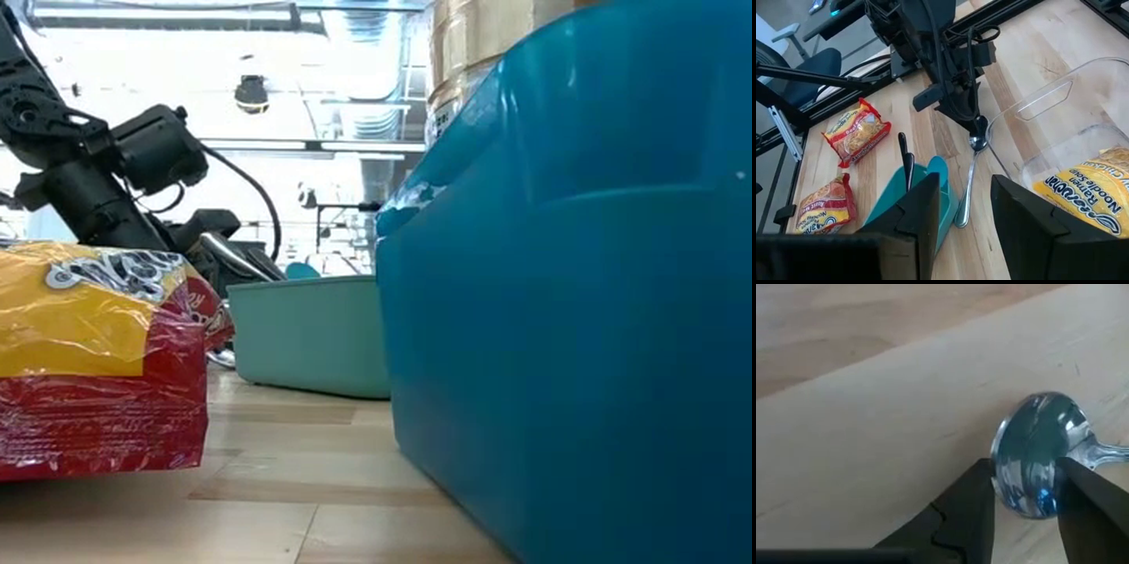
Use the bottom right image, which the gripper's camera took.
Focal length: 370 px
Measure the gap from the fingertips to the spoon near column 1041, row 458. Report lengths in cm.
0.9 centimetres
